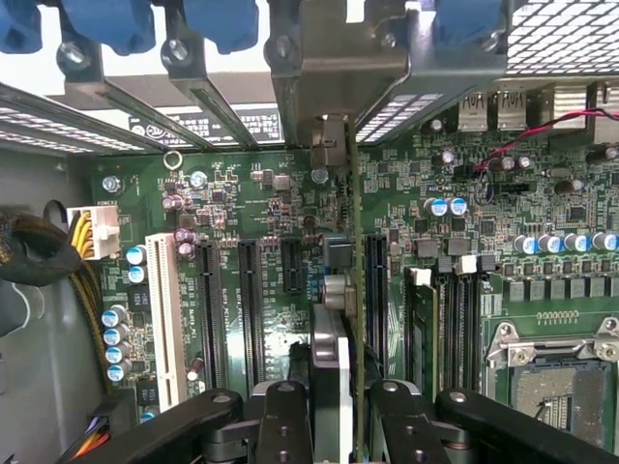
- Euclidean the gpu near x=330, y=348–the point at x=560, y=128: 13.4 cm
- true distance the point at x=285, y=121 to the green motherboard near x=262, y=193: 6.3 cm
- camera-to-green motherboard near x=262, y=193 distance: 18.5 cm
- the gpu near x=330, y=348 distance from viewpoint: 11.5 cm
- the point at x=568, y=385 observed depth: 19.7 cm
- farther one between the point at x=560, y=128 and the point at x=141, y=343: The point at x=141, y=343
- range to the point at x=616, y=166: 18.9 cm
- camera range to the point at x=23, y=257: 12.7 cm
